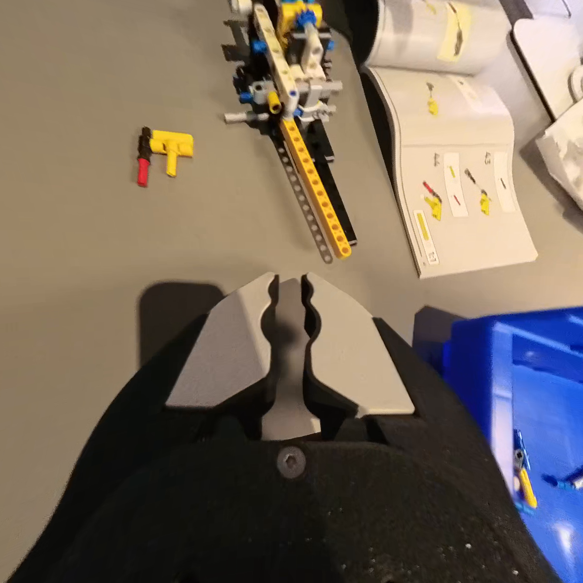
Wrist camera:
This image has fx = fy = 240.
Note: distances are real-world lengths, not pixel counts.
[request] need distance the point at (332, 107) to the point at (469, 15)
Round it.
[reply] 6 inches
[request] Give me the range from the camera to the point at (35, 238). Round it.
[reply] 5 inches
[request] How far does the point at (24, 496) lie from the point of view of this shot? Round it.
[reply] 4 inches
[request] how far is the point at (223, 400) from the point at (544, 546) in real life
Round it.
[reply] 10 inches
[request] What's the range from the camera to the point at (544, 546)? Round it.
[reply] 6 inches
[request] Compute the depth of the point at (469, 15) in camera coordinates. Round it.
[reply] 8 inches
[request] Find the distance between the point at (332, 107) and the camera. Round it.
[reply] 8 inches
